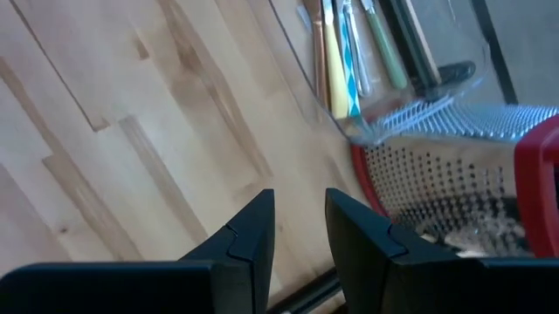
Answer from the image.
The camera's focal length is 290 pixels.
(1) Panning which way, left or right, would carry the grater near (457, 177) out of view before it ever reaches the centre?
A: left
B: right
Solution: A: left
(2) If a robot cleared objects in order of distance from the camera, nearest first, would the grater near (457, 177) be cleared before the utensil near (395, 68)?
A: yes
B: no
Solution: A: yes
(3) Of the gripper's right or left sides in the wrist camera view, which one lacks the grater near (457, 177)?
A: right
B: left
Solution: B: left
